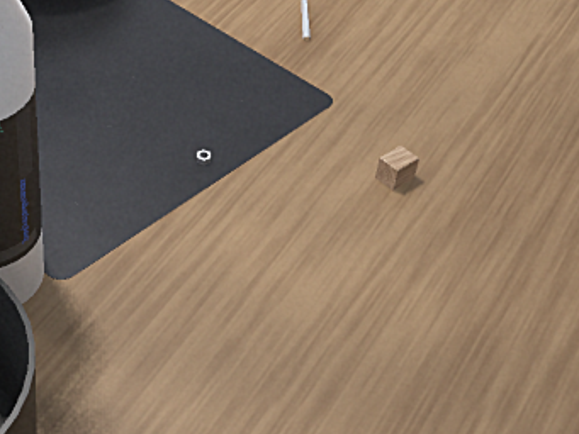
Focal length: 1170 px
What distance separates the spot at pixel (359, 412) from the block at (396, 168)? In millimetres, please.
200 mm.
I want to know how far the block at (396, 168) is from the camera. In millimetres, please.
820 mm.
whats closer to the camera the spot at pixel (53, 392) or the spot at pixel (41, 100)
The spot at pixel (53, 392).
